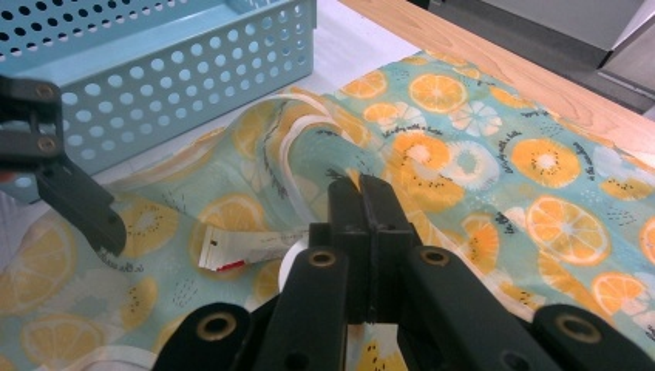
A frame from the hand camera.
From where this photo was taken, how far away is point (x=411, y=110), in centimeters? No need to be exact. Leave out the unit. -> 29
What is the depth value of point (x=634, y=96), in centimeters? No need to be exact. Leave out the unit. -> 123
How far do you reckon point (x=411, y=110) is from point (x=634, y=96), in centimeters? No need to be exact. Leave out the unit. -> 144
